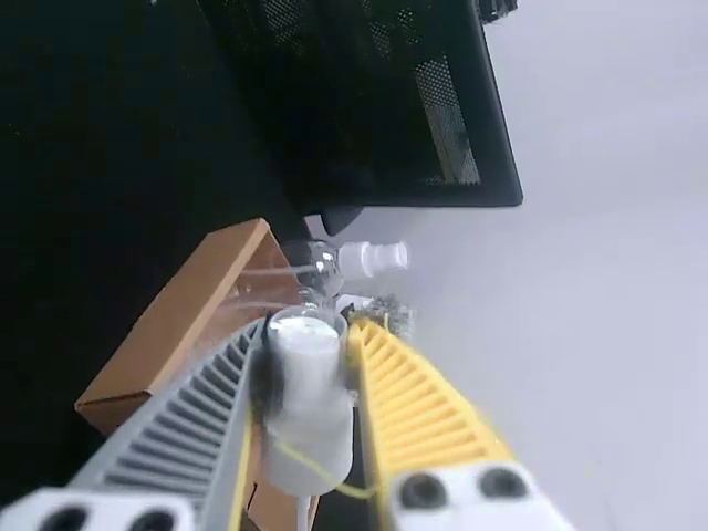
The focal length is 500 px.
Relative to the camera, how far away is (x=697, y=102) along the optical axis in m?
1.546

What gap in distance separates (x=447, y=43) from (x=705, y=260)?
952 millimetres

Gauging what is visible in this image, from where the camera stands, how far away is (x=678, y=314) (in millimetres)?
1027

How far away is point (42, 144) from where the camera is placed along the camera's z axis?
0.254 meters

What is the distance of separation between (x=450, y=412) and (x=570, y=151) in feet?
5.880

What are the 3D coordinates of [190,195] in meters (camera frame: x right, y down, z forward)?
(-0.106, -0.044, 0.351)

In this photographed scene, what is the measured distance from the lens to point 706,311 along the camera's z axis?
1.000m

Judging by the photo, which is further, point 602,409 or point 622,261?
point 622,261

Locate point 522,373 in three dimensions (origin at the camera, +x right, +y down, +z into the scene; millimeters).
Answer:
(399, 255, 1116)

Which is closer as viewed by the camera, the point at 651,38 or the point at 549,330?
the point at 549,330

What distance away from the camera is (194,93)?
378mm

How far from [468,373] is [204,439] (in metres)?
1.183

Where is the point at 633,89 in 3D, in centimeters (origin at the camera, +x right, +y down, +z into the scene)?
(103.0, -59.9, 178.7)

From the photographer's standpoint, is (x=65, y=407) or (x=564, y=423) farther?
(x=564, y=423)

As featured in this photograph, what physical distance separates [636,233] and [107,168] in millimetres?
1329

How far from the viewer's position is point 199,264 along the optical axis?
317 mm

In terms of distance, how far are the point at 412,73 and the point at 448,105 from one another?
0.167 ft

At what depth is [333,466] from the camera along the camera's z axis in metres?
0.134

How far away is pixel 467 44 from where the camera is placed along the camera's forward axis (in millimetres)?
476

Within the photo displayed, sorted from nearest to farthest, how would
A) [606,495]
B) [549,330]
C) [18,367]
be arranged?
[18,367], [606,495], [549,330]

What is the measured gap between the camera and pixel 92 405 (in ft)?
0.786

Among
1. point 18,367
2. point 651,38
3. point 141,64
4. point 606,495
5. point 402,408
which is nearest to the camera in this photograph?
point 402,408

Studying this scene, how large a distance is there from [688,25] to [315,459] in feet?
6.063
